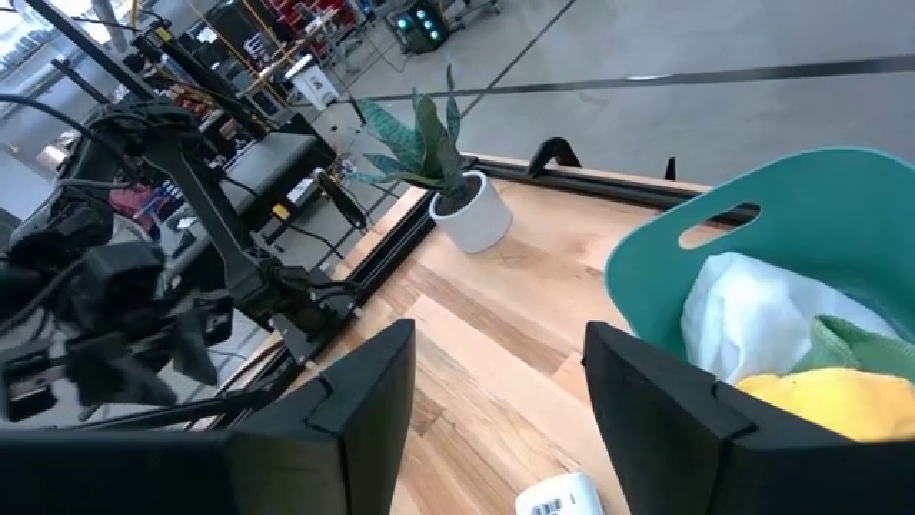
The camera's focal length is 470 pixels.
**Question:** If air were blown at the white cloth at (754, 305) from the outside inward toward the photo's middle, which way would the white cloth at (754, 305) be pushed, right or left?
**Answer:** Left

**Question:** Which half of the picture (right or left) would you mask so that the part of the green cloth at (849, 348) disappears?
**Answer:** Right

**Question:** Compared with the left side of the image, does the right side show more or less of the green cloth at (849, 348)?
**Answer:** More

